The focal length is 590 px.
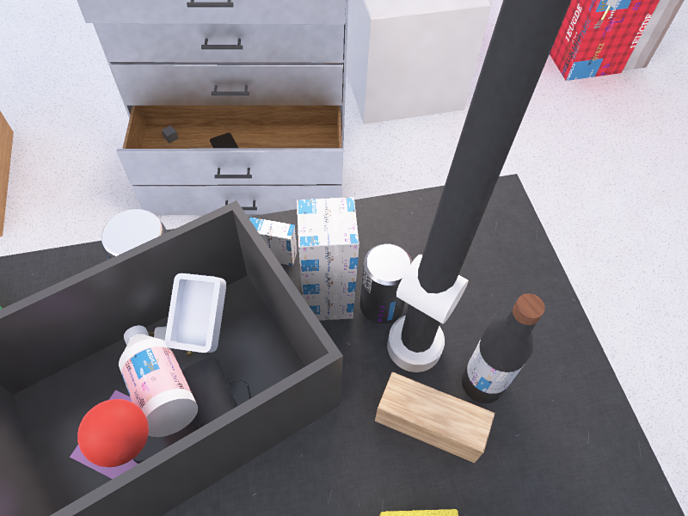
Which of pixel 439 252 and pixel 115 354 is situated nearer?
pixel 439 252

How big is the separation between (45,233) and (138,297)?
1.260 m

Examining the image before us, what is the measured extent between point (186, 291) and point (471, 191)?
40.4cm

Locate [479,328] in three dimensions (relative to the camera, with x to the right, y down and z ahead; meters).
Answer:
(0.201, 0.104, 0.874)

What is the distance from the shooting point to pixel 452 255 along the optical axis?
24.48 inches

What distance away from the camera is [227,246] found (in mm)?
822

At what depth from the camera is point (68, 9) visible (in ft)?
8.078

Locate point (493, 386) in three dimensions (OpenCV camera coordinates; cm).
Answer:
(19.2, 16.5, 75.7)

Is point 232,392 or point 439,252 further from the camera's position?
point 232,392

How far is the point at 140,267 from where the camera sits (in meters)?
0.750

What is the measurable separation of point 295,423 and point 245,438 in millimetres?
85

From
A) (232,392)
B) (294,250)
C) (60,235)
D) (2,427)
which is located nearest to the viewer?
(2,427)

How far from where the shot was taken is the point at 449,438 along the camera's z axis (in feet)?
2.397

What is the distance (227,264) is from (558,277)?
1.677ft

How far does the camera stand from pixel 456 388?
32.38 inches

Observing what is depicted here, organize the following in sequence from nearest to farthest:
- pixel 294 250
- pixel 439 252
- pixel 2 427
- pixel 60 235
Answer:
pixel 439 252 → pixel 2 427 → pixel 294 250 → pixel 60 235

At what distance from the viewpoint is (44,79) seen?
87.91 inches

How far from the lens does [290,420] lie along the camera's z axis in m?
0.731

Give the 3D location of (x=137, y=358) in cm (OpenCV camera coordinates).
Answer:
(-25.0, 12.1, 71.2)

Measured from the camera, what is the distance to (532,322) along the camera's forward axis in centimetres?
63.5

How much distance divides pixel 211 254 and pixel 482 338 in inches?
14.94

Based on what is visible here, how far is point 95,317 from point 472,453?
0.517 m
